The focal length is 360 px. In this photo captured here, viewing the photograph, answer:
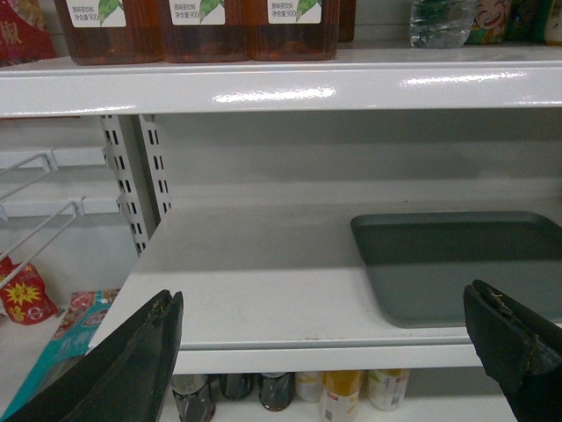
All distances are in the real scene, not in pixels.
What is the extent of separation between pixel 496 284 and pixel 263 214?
15.37 inches

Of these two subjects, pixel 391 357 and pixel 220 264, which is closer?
pixel 391 357

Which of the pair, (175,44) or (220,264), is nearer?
(175,44)

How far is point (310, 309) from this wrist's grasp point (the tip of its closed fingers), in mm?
358

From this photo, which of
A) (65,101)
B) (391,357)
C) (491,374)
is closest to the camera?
(491,374)

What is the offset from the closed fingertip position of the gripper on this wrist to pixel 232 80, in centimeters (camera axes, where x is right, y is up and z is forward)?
(-4.8, 11.5, 13.9)

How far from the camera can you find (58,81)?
0.775 feet

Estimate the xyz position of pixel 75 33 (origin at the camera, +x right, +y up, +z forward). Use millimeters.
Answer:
(-163, 139, 267)

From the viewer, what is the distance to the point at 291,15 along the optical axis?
26.4 centimetres

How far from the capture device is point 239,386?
24.67 inches

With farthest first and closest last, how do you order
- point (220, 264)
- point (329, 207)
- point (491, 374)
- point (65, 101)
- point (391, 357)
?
point (329, 207)
point (220, 264)
point (391, 357)
point (65, 101)
point (491, 374)

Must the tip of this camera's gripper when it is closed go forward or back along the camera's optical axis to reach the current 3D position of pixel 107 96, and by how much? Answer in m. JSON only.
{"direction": "forward", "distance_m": 0.140}

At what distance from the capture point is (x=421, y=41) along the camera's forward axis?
399 mm

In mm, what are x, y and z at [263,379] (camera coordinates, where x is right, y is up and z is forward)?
(-44, -280, 601)

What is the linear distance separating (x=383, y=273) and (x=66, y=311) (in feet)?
2.229

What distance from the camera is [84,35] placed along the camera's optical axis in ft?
0.877

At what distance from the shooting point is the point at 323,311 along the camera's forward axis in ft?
1.447

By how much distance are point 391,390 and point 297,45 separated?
562 mm

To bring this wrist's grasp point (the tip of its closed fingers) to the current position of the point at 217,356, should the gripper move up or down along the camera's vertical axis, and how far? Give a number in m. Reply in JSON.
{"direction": "down", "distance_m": 0.137}

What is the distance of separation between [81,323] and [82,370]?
2.446ft

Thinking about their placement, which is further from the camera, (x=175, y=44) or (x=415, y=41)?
(x=415, y=41)

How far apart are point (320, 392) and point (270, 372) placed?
25.1 centimetres

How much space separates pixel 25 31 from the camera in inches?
18.78

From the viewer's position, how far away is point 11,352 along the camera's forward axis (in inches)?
26.59

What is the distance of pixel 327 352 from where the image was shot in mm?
398

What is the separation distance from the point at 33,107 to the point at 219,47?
137mm

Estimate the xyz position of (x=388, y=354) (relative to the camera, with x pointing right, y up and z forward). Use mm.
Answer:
(111, -156, 395)
